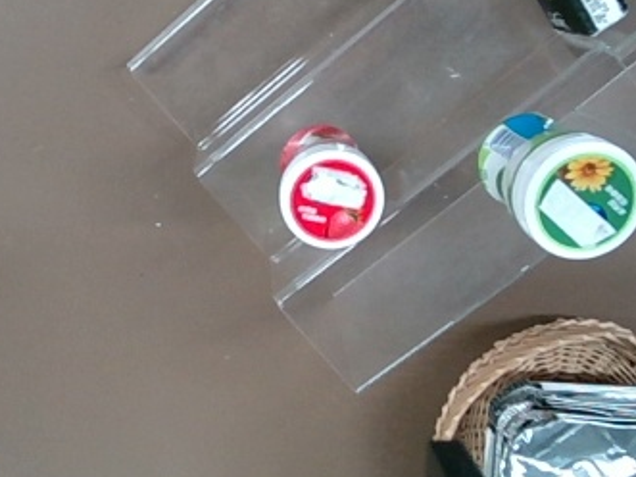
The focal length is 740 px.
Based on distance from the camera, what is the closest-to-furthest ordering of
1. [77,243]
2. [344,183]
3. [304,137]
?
[344,183] → [304,137] → [77,243]

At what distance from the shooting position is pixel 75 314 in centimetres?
58.2

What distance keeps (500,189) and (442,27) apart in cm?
12.4

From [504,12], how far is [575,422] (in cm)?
29.1

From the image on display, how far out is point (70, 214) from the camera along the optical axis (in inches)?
21.90

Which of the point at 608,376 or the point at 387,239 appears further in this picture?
the point at 608,376

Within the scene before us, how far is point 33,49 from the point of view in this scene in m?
0.515

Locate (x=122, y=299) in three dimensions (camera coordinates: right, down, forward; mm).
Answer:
(-156, 48, 581)

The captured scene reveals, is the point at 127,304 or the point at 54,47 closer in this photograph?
the point at 54,47

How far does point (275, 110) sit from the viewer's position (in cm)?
45.6

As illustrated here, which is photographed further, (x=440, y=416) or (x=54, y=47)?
(x=440, y=416)

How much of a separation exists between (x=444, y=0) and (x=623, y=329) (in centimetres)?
32.0

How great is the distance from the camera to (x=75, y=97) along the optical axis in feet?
1.732

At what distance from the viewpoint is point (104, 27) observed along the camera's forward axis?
514 millimetres

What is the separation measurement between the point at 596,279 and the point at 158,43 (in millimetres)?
383

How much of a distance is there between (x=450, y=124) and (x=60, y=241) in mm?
306

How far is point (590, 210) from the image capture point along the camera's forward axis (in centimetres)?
33.6

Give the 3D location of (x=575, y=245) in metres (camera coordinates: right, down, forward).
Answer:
(0.114, 0.002, 0.340)

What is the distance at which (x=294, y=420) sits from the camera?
62.5 cm

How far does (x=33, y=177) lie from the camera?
0.545 metres

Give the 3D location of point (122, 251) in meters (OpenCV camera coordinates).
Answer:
(-0.153, 0.009, 0.568)

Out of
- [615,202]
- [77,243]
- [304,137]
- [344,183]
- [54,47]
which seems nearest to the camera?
[615,202]

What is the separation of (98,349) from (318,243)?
0.910 ft
